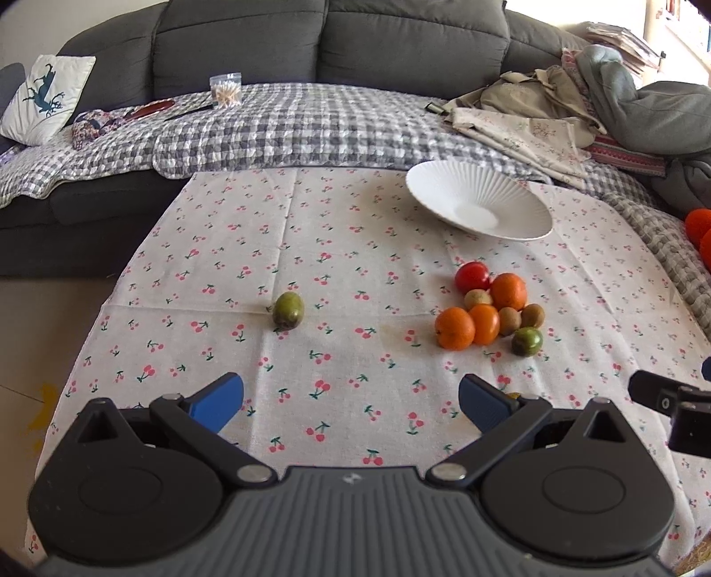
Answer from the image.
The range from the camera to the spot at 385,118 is 22 in.
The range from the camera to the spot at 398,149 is 20 in.
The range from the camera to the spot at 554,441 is 3 in.
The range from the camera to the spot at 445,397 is 10 in.
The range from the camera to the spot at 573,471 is 2 in.
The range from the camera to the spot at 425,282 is 13 in.
